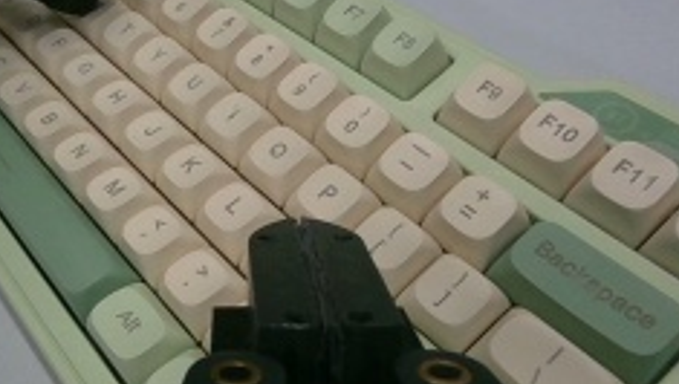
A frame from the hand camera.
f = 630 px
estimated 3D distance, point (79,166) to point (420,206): 9.1 centimetres
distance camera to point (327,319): 7.5 centimetres
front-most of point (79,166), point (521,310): point (521,310)
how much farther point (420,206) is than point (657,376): 2.2 centimetres
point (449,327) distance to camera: 13.3 centimetres
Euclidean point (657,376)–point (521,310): 2.7 centimetres
